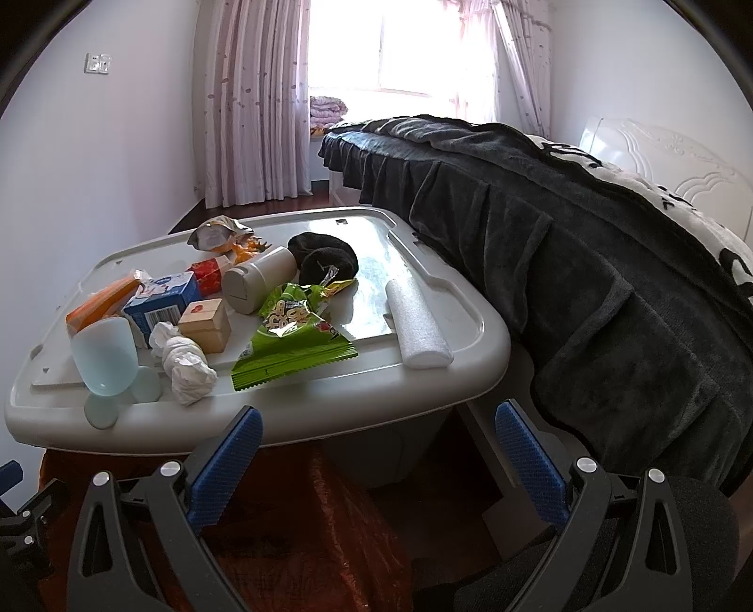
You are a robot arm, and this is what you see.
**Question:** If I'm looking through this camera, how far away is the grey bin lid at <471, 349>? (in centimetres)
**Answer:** 23.2 centimetres

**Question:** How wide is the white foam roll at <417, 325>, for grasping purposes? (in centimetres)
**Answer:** 3.3 centimetres

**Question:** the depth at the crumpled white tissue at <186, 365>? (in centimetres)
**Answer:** 16.6 centimetres

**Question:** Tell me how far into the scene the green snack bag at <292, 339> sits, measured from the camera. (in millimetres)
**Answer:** 173 millimetres

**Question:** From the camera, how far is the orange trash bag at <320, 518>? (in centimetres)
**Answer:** 17.0 centimetres

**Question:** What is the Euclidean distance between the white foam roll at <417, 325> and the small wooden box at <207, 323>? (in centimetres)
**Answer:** 16.8 centimetres

